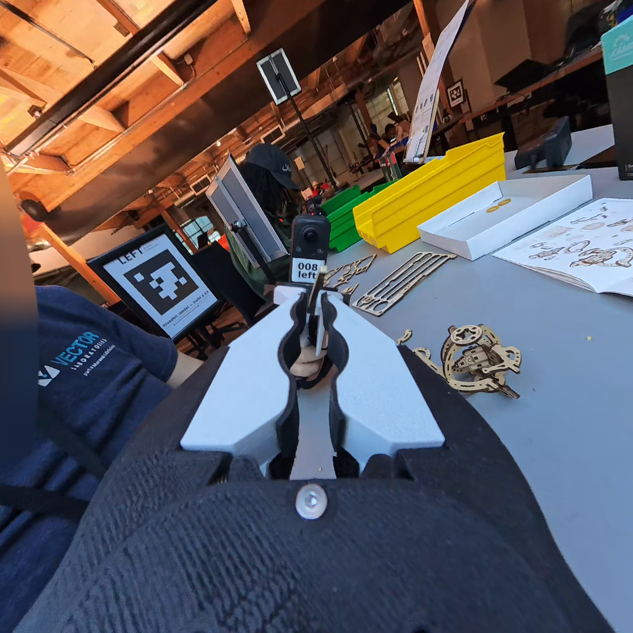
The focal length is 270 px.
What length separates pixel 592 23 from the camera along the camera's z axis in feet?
6.161

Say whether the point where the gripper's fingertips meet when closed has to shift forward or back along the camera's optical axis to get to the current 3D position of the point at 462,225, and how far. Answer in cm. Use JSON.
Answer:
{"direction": "forward", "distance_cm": 35.7}

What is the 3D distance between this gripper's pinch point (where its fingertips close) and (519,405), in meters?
0.174

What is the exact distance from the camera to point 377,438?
65 mm

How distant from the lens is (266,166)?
3.944 ft

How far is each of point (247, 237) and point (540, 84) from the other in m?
2.332

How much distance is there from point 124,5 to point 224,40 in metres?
1.370

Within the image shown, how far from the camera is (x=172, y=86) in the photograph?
3.980 metres

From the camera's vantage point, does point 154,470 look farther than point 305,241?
No

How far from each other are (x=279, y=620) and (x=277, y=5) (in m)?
5.613

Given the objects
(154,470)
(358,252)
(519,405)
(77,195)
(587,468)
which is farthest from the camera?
(77,195)

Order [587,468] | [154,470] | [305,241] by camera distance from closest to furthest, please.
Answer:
[154,470]
[587,468]
[305,241]

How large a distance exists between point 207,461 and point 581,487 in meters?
0.197

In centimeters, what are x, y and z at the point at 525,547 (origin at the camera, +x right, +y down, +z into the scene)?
(3.7, 4.1, 4.7)

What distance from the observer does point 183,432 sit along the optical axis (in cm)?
6.7

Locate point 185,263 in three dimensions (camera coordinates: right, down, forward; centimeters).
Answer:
(-42.5, -17.2, 86.0)

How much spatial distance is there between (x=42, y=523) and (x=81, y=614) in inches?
10.49

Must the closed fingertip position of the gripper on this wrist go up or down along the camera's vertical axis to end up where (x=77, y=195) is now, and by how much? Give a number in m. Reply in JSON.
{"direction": "up", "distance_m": 2.088}

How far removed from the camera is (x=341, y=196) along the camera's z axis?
5.170ft

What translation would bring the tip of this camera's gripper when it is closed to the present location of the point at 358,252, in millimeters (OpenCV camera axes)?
(121, -172, 610)

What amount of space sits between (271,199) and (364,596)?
1.378 metres

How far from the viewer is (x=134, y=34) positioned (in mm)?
2898

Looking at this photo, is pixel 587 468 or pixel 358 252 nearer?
pixel 587 468

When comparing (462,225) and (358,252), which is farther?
(358,252)

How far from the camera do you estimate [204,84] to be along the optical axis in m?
3.966

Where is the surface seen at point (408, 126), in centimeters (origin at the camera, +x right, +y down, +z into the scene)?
(148.9, -305.4, 427.5)

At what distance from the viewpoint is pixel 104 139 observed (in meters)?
4.309
